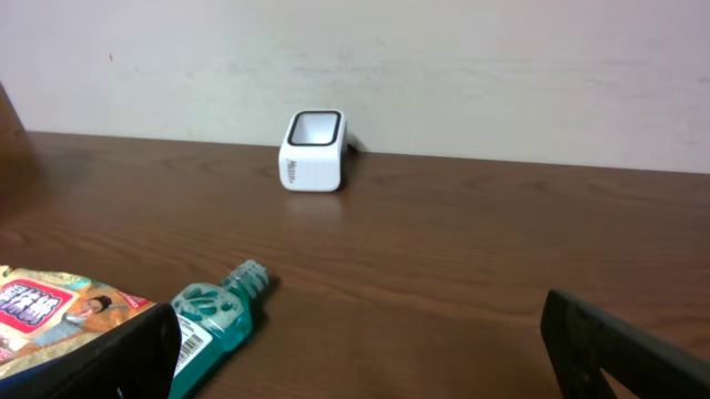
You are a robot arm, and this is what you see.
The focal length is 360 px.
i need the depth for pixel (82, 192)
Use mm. roughly 556 mm
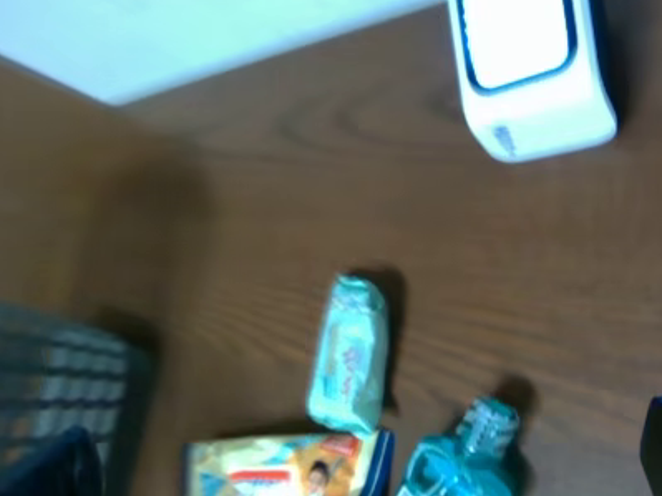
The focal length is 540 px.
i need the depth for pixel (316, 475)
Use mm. roughly 406 mm
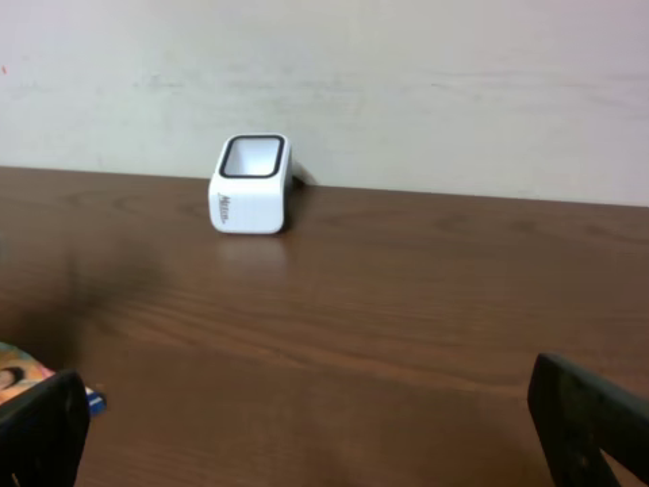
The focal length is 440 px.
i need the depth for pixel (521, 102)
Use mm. roughly 523 mm
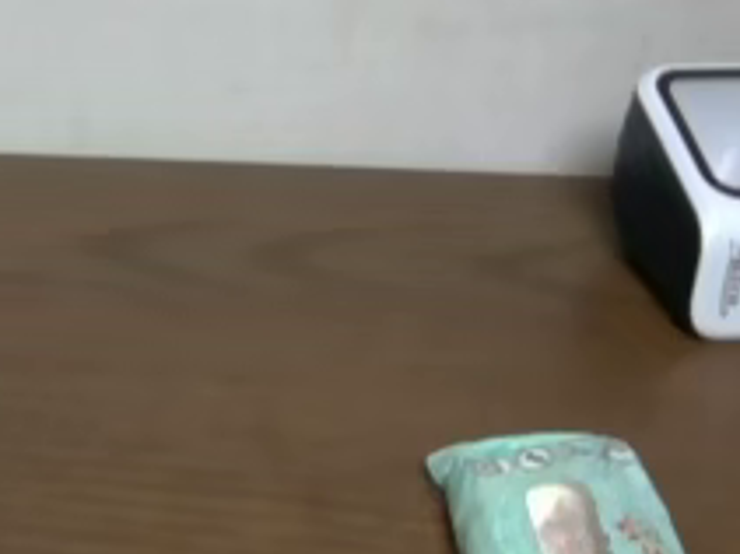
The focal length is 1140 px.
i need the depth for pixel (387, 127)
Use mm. roughly 653 mm
